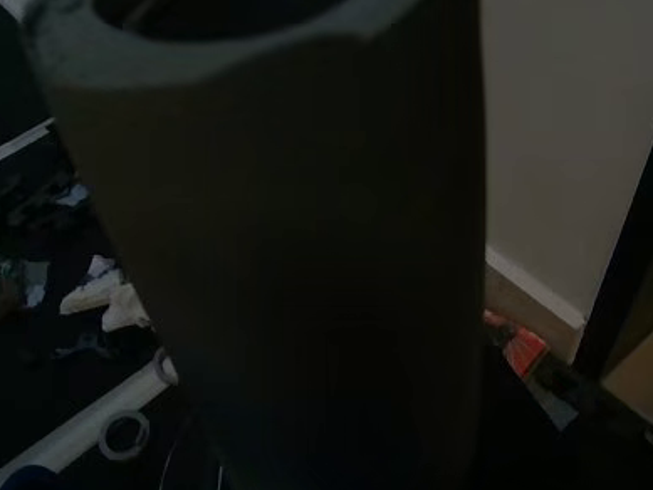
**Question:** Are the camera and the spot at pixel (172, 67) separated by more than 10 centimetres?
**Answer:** no

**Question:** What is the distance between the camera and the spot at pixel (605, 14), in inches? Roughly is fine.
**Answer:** 20 inches

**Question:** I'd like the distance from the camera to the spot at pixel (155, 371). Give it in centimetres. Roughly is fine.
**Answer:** 90 centimetres

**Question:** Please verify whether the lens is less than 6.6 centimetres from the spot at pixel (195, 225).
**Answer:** yes

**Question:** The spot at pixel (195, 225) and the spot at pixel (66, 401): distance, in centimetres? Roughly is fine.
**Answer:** 92 centimetres

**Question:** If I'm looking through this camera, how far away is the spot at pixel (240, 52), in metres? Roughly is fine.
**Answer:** 0.05 metres

